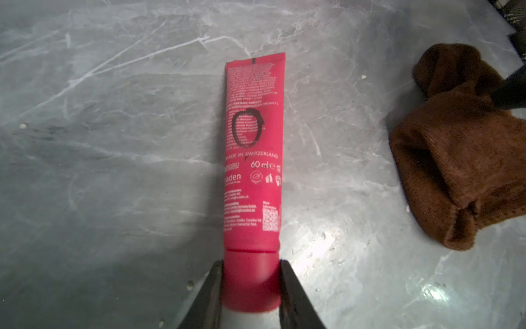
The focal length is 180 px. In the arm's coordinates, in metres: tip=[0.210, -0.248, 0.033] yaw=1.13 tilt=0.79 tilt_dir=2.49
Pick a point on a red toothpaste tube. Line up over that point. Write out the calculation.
Red toothpaste tube: pixel (256, 76)
Spot straight below the gripper: (255, 268)
Error right in the picture ≈ -0.001 m
Error up in the picture ≈ 0.107 m
Picture right, in the arm's axes = (cos(yaw), sin(yaw)) = (cos(1.13), sin(1.13)) = (0.427, 0.904)
Picture up, in the arm's axes = (-sin(yaw), cos(yaw)) = (-0.904, 0.427)
Move = error right * picture right + error up * picture up = -0.001 * (0.427, 0.904) + 0.107 * (-0.904, 0.427) = (-0.097, 0.045) m
Target = tip + move = (0.210, -0.248) + (-0.097, 0.045) = (0.113, -0.203) m
Distance to move = sqrt((-0.097)^2 + 0.045^2) = 0.107 m
Lined up already (within 0.02 m)? 0.107 >= 0.02, so no
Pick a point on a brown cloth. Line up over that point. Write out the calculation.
Brown cloth: pixel (457, 143)
Spot straight below the gripper: (255, 268)
Error right in the picture ≈ 0.141 m
Error up in the picture ≈ 0.072 m
Picture right, in the arm's axes = (cos(yaw), sin(yaw)) = (cos(1.13), sin(1.13)) = (0.427, 0.904)
Picture up, in the arm's axes = (-sin(yaw), cos(yaw)) = (-0.904, 0.427)
Move = error right * picture right + error up * picture up = 0.141 * (0.427, 0.904) + 0.072 * (-0.904, 0.427) = (-0.005, 0.158) m
Target = tip + move = (0.210, -0.248) + (-0.005, 0.158) = (0.205, -0.090) m
Distance to move = sqrt((-0.005)^2 + 0.158^2) = 0.158 m
Lined up already (within 0.02 m)? 0.158 >= 0.02, so no
